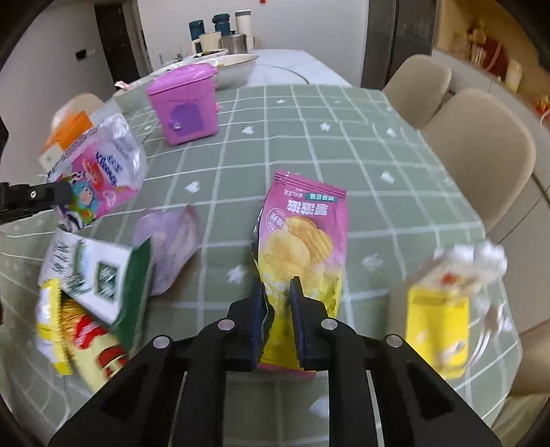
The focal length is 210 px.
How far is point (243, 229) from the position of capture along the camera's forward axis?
0.166 metres

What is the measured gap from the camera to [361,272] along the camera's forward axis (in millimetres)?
142

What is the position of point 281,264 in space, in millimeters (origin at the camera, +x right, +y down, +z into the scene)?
(3, 19, 120)

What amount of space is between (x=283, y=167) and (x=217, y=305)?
141 mm

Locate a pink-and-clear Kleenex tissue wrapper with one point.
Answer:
(98, 179)

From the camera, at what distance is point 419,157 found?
217 mm

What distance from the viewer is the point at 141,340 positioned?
11.7 centimetres

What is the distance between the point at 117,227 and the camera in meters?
0.174

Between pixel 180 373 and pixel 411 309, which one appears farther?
pixel 411 309

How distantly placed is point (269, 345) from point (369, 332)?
6.8 cm

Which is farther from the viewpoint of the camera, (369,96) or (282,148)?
(369,96)

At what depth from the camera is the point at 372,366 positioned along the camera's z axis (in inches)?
2.44

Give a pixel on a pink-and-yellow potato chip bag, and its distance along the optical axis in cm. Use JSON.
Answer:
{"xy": [303, 241], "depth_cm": 12.9}

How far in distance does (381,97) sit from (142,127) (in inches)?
17.95

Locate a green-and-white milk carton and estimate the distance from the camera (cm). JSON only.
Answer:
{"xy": [103, 272], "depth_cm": 11.3}

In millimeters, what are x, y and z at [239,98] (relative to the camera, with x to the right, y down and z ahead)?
(-63, -231, 315)

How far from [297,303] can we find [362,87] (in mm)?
2002

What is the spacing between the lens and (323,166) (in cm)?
20.4

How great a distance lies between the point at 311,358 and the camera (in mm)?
65

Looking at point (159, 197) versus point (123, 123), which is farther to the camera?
point (159, 197)
